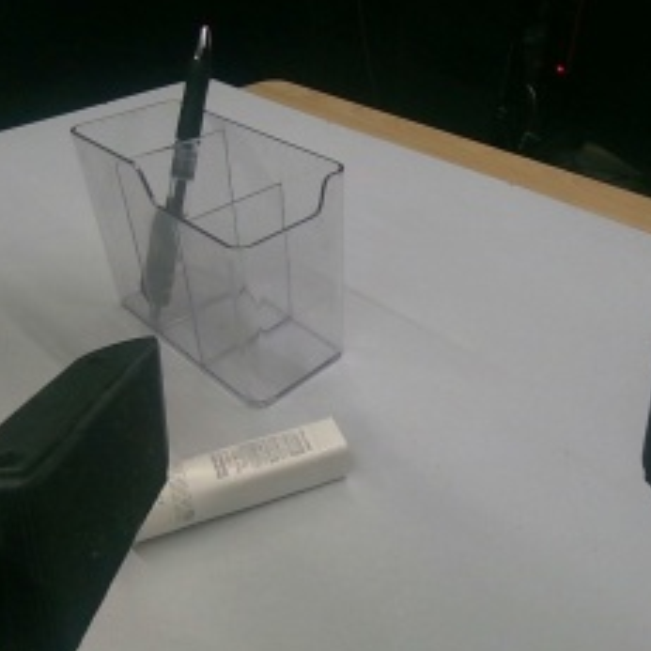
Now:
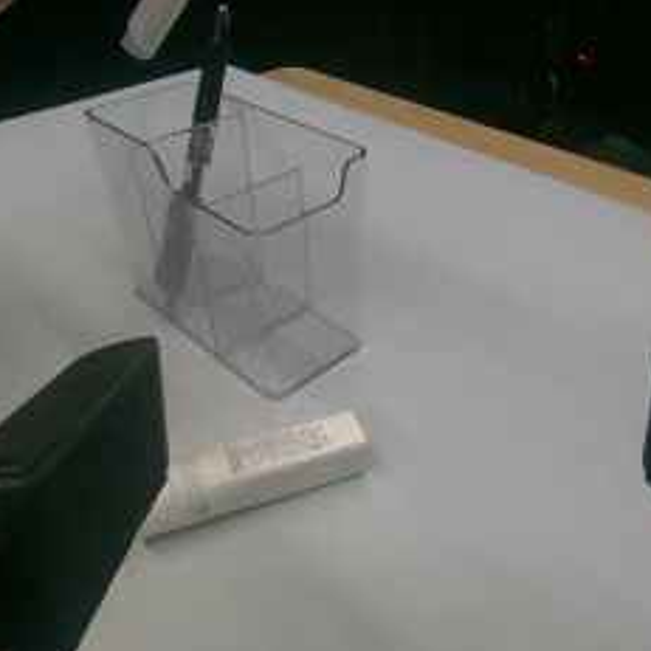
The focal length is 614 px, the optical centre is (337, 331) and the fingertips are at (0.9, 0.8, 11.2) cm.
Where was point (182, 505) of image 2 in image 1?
[168, 510]
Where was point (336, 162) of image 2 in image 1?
[316, 177]
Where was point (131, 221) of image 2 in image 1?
[116, 235]
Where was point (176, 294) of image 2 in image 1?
[160, 305]
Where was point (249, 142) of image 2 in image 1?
[231, 158]
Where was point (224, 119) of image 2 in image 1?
[206, 136]
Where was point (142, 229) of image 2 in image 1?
[127, 243]
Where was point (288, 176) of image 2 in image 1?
[270, 190]
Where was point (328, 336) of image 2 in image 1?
[310, 345]
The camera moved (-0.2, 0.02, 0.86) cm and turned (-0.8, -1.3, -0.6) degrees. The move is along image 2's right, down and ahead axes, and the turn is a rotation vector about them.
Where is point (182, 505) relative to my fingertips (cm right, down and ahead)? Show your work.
Same point in image 1: (168, 510)
Lens distortion: small
Corrected for the turn = (168, 510) rotated by (0.8, 1.3, 0.6) degrees = (182, 498)
Shift in y = 498 - 505 = -7 px, too small to triangulate
Estimated depth ≈ 21.2 cm
Right of the camera = (x - centre x) × depth / focal length = (182 - 337) × 21.2 / 614 = -5.4 cm
Down from the camera = (y - centre y) × depth / focal length = (505 - 331) × 21.2 / 614 = 6.0 cm
From the fingertips = (right, down, depth) - fingertips = (-5.4, 6.0, 21.2) - (0.9, 0.8, 11.2) = (-6.3, 5.2, 10.0) cm
Between the fingers? no
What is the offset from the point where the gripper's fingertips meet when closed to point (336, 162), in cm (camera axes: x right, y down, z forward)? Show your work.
Same point in image 1: (316, 177)
Lens distortion: small
Corrected for the turn = (316, 177) rotated by (0.8, 1.3, 0.6) degrees = (332, 168)
Shift in y = 168 - 162 = 6 px, too small to triangulate
Estimated depth ≈ 25.8 cm
Right of the camera = (x - centre x) × depth / focal length = (336 - 337) × 25.8 / 614 = 0.0 cm
Down from the camera = (y - centre y) × depth / focal length = (162 - 331) × 25.8 / 614 = -7.1 cm
From the fingertips = (right, down, depth) - fingertips = (0.0, -7.1, 25.8) - (0.9, 0.8, 11.2) = (-0.9, -7.9, 14.6) cm
Between the fingers? no
